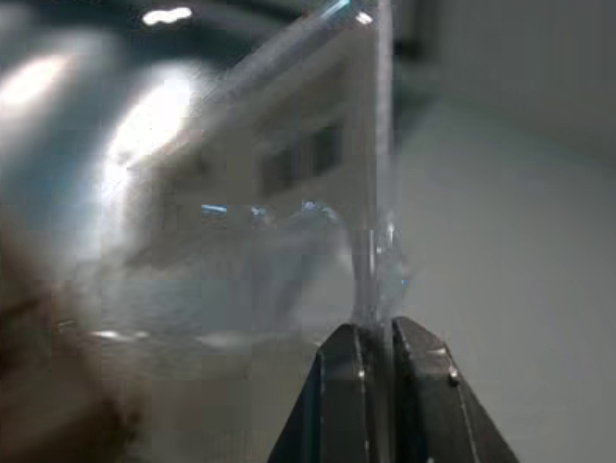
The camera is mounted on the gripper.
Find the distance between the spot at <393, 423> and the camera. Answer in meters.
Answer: 0.088m
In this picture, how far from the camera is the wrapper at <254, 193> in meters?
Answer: 0.166m
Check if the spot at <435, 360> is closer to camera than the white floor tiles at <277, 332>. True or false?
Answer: no white floor tiles visible
